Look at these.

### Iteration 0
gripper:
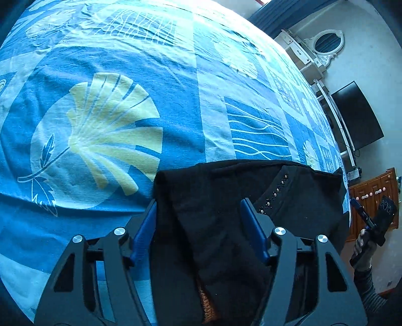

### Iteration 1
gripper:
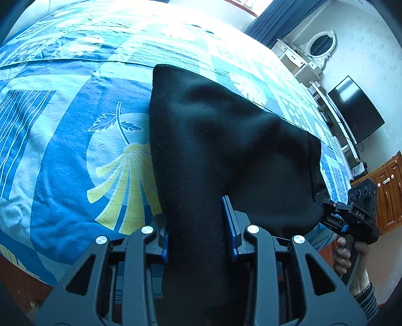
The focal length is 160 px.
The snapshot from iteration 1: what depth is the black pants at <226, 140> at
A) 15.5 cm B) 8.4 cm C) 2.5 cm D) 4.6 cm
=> A
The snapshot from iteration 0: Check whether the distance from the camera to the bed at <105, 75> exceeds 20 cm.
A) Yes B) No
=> B
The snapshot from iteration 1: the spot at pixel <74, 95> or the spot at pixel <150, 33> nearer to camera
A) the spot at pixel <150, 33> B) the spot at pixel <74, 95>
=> B
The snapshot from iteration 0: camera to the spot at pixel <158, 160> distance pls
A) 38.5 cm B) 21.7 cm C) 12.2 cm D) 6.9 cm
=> C
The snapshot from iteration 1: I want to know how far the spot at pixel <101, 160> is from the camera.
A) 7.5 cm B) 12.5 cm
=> B
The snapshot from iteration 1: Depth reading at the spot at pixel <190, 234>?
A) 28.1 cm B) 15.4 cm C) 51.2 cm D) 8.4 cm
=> D
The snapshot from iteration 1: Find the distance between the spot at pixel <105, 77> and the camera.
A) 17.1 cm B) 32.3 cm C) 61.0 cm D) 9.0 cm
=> A
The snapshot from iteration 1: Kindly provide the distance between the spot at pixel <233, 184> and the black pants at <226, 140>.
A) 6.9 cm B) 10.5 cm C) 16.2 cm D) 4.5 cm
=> D
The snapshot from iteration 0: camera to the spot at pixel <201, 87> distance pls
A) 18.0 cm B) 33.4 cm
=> A
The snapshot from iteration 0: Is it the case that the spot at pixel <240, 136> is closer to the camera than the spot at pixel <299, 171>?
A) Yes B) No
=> A
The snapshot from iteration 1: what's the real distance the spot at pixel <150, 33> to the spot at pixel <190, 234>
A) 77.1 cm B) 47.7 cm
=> B
